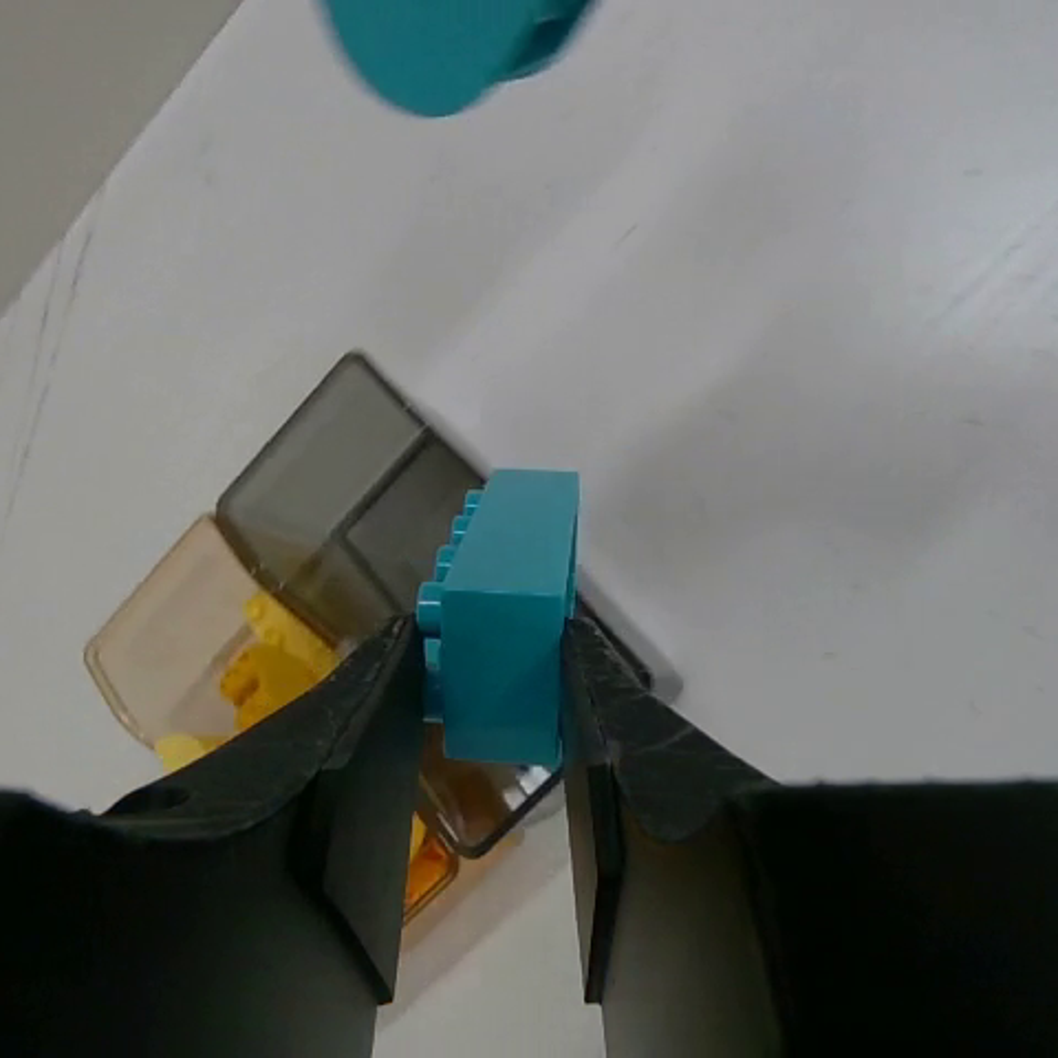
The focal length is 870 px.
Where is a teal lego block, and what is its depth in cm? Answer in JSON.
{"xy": [499, 596], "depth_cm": 13.2}
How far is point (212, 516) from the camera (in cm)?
31.4
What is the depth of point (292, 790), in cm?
7.6
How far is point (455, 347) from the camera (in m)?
0.364
